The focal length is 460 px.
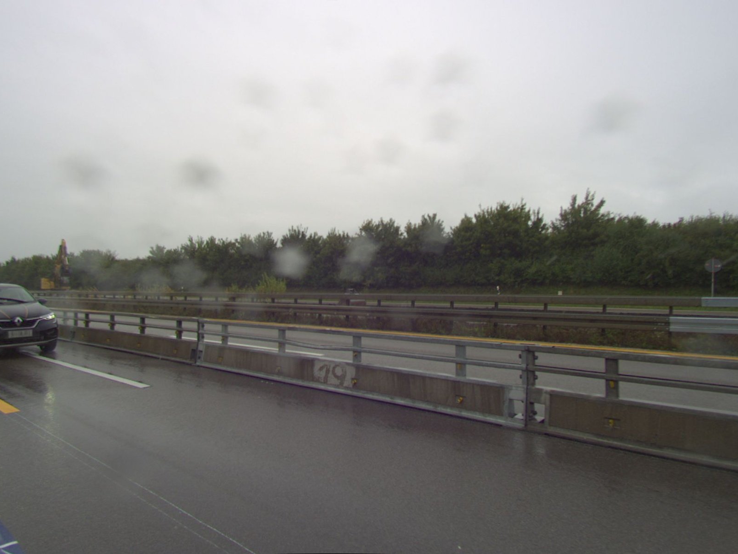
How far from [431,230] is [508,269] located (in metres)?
8.42

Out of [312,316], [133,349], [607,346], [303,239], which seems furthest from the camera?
[303,239]

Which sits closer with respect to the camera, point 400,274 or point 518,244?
point 518,244

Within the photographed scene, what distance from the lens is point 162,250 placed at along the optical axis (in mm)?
73267

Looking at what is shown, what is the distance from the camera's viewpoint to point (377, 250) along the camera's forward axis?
45.6 metres

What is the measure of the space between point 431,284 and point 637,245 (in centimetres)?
1614

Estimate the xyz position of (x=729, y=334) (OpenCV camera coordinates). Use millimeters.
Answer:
(7216, 1135, 9822)

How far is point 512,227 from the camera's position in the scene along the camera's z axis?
3902 centimetres

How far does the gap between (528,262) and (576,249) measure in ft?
11.7

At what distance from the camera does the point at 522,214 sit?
4048 cm

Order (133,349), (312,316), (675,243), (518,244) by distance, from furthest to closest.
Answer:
(518,244)
(675,243)
(312,316)
(133,349)

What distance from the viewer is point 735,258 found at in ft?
97.9

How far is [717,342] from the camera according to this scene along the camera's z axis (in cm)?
1030

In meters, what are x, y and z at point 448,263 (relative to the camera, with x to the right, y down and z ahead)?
(7.28, -1.17, 43.23)

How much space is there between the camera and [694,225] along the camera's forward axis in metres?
34.3

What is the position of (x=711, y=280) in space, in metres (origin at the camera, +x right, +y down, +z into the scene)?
(21.42, 0.17, 30.57)

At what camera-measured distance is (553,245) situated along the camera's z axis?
40.5 metres

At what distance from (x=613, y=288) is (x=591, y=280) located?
58.8 inches

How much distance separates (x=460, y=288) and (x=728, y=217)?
18924 mm

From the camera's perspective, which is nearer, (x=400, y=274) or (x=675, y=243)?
(x=675, y=243)

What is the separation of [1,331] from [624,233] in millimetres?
36515

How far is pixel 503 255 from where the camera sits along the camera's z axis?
40.3m

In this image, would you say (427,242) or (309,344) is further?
(427,242)
